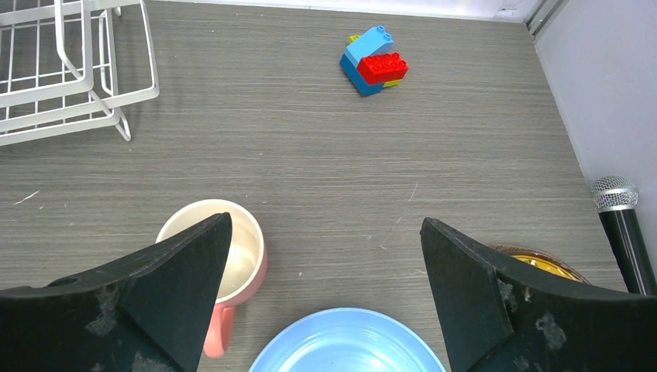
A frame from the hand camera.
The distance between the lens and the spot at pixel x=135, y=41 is 18.3 in.
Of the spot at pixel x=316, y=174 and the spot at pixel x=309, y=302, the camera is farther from the spot at pixel x=316, y=174.
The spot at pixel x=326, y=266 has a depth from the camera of 14.1 in.
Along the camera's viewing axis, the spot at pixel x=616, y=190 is 16.1 in out.
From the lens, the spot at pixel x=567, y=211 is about 16.3 in away.
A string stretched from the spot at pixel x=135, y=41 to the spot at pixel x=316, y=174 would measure 12.8 in.
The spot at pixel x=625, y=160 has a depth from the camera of 16.7 in.
